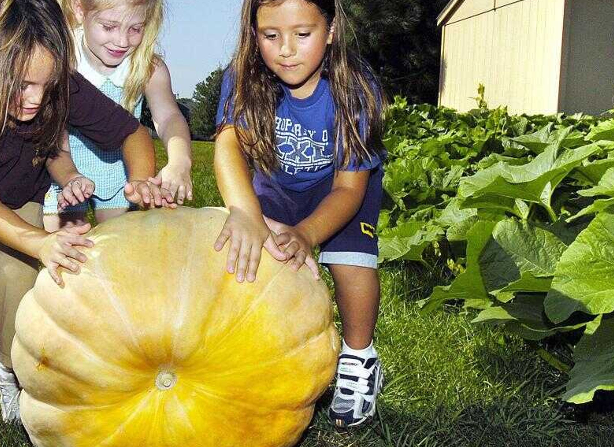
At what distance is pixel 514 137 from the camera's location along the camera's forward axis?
166 inches

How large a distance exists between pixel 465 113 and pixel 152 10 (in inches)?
177

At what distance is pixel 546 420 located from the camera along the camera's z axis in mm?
2420

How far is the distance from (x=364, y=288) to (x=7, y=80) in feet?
3.96

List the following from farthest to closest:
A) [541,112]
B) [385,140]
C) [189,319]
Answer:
1. [541,112]
2. [385,140]
3. [189,319]

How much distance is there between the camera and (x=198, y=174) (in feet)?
26.1

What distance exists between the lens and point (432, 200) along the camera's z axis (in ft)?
13.0

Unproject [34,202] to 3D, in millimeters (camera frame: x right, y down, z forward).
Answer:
(-871, -68, 2504)

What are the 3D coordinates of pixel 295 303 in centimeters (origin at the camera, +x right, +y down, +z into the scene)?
(-3, 19, 187)

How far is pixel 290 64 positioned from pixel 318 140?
0.27 meters

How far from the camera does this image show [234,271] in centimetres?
183

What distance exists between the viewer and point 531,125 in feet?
16.7

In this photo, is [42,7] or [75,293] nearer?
[75,293]

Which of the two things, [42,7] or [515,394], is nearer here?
[42,7]

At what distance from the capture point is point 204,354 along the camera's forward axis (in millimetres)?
1765

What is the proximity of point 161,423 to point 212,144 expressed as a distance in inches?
757

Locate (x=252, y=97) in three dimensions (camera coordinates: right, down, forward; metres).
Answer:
(-0.17, -0.38, 2.39)

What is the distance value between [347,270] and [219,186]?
20.9 inches

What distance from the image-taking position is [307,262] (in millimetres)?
2009

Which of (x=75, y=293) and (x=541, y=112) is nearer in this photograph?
(x=75, y=293)

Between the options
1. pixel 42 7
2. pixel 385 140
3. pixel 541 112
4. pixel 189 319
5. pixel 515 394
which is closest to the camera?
pixel 189 319

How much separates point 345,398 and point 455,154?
2.47m

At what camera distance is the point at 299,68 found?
2.26m
